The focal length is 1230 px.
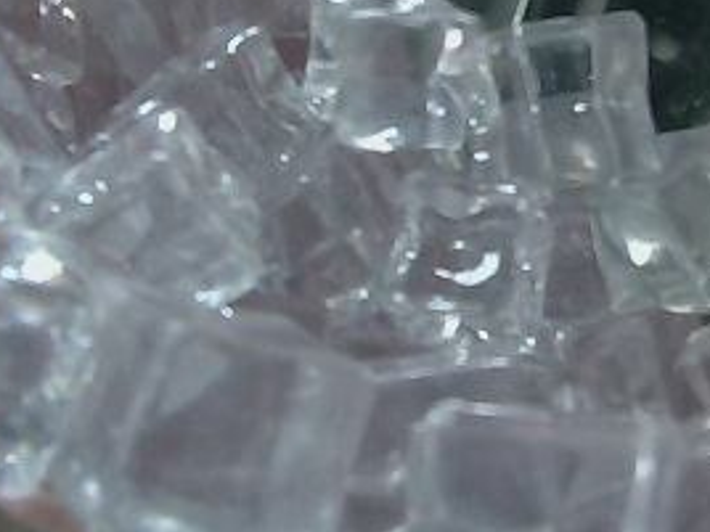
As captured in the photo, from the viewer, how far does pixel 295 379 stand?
0.367 feet

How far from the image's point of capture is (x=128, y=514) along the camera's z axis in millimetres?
114

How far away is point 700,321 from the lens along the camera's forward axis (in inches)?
7.10

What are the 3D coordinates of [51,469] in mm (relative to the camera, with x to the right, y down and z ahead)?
(-26, 18, 114)

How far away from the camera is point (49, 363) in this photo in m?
0.11

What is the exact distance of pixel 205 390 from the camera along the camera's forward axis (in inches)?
4.32

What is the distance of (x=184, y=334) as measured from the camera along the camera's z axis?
0.11 metres

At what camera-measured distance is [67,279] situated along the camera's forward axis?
4.49 inches

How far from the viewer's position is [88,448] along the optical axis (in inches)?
4.46

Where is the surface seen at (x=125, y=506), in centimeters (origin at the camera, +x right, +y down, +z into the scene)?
(-2.0, 2.1, 11.3)

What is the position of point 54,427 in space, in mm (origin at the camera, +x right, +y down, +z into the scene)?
(-26, 14, 114)

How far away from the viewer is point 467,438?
0.11 metres

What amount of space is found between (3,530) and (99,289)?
0.12 m
